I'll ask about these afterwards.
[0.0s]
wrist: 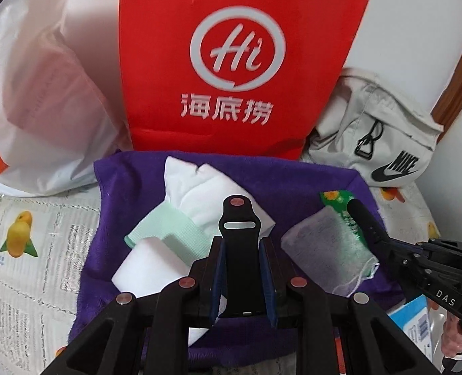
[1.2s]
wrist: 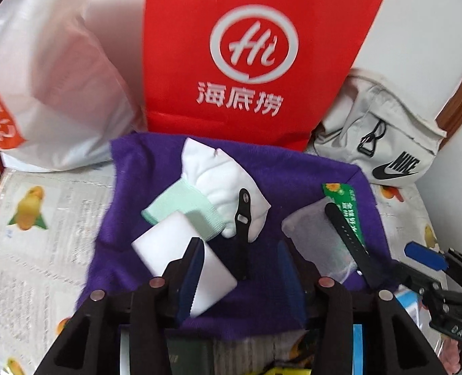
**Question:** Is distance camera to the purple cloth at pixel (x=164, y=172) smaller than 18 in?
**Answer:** yes

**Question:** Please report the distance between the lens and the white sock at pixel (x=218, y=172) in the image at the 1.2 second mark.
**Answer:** 8.0 in

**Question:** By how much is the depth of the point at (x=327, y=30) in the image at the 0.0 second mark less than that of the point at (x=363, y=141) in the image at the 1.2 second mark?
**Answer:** 5.1 in

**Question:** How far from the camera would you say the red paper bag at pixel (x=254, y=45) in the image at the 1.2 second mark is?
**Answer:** 6.4 in

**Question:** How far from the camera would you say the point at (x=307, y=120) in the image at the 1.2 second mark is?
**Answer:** 9.4 in

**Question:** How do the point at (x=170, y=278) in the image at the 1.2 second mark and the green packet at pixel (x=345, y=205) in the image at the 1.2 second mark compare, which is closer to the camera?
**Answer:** the point at (x=170, y=278) in the image at the 1.2 second mark

